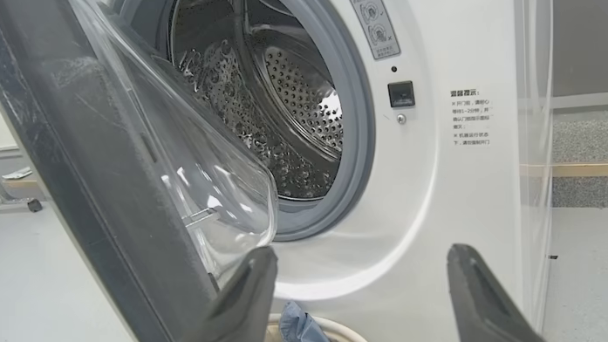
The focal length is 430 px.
1. Q: distance between pixel column 398, row 201 and pixel column 582, row 3, in millimeters?
965 mm
2. Now find how far pixel column 174, row 10 is from pixel column 509, row 201. I need it in millimeters.
467 mm
3. Depth check: which is nearer the camera, pixel column 398, row 201 or pixel column 174, row 10?
pixel column 398, row 201
4. How far back from the lens is pixel column 509, row 201, in millimeters?
355 mm
5. please estimate depth for pixel column 582, row 3
I need it in millimeters.
1024 mm
6. is pixel column 433, row 282 behind pixel column 51, row 331 depth-wise
nope
7. How far does pixel column 571, row 307 sit from pixel column 51, row 331, in millimeters?
1149 mm
